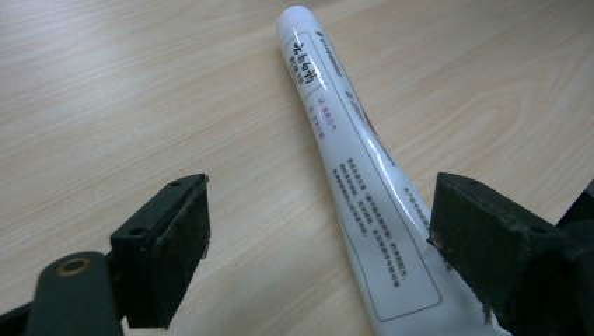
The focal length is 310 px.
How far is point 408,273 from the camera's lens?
10.3 cm

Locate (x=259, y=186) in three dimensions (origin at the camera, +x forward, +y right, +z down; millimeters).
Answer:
(149, -18, 9)

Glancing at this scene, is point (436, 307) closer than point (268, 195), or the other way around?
point (436, 307)

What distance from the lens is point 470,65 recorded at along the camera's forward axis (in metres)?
0.222

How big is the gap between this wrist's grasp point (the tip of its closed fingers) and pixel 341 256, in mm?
39

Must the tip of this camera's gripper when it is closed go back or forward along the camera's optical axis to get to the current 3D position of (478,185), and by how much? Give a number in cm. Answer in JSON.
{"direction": "back", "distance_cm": 3.0}

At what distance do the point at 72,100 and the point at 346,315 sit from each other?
0.181 m

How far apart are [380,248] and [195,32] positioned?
0.616 ft

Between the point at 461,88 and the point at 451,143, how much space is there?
53mm

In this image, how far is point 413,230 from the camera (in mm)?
101

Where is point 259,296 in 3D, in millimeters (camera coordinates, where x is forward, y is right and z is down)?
(122, -15, 51)

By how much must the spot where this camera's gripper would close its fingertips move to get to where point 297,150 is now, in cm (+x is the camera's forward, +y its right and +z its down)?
(5.0, -0.9, -1.7)

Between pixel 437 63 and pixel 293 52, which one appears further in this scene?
pixel 437 63

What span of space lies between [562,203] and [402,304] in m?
0.121

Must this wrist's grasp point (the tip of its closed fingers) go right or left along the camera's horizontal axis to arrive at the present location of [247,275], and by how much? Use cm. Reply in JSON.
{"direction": "left", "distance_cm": 3.0}

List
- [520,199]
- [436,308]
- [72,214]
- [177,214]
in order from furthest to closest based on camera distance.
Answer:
1. [520,199]
2. [72,214]
3. [436,308]
4. [177,214]

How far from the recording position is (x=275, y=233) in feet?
0.450

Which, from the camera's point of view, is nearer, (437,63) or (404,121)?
(404,121)

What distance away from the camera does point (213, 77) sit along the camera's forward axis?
189 millimetres

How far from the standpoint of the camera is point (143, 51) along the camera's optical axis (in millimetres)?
196

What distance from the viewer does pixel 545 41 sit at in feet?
0.824

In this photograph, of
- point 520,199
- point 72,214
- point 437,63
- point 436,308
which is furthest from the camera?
point 437,63

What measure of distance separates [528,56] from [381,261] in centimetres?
22.7

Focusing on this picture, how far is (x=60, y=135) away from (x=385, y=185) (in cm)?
16.1

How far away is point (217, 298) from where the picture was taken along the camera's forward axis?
120mm

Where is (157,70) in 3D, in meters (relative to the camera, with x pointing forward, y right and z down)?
(0.187, -0.086, -0.060)

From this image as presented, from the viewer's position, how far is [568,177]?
17.2 cm
